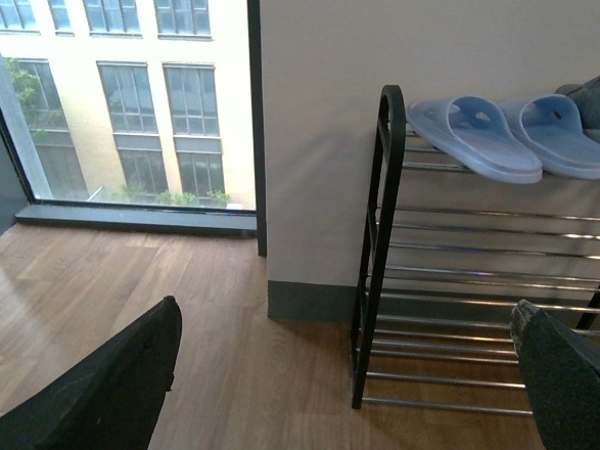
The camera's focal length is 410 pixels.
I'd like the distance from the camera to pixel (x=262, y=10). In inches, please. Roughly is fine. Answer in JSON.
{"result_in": 23}
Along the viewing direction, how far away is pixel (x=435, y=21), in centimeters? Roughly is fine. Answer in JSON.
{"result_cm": 56}
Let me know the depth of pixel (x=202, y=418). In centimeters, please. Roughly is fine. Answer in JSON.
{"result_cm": 74}
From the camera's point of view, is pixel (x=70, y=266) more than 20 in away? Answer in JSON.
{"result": true}
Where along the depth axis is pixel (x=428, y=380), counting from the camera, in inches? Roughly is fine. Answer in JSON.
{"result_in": 31}
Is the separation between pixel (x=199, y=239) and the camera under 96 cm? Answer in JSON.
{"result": false}
